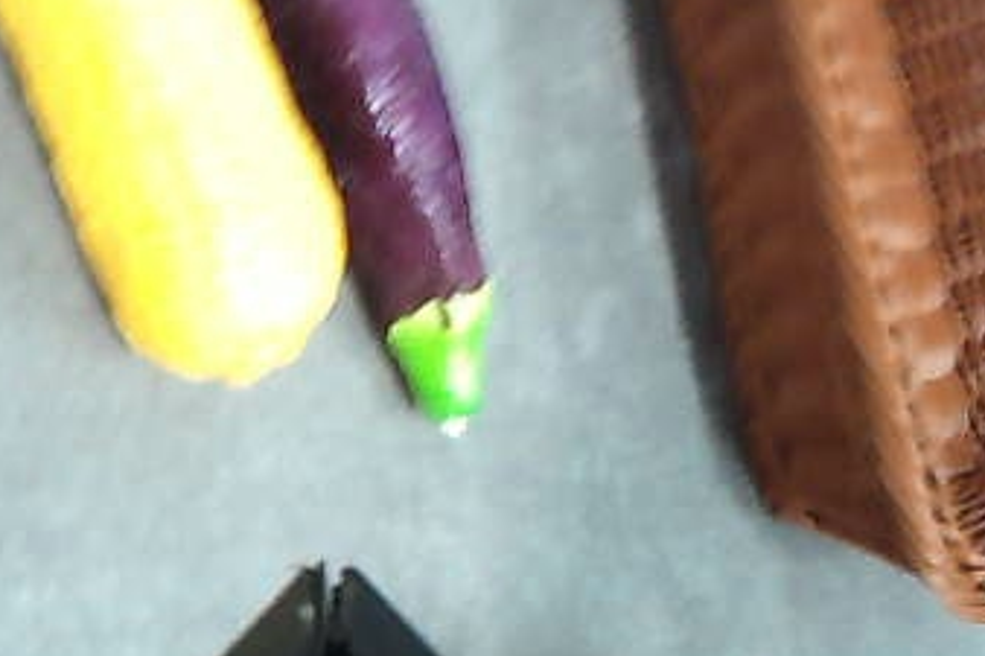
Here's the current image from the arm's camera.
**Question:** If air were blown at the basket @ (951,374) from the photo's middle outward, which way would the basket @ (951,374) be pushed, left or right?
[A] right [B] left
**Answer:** [A] right

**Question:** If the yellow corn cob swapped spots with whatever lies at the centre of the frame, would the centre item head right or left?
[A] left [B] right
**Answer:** [A] left

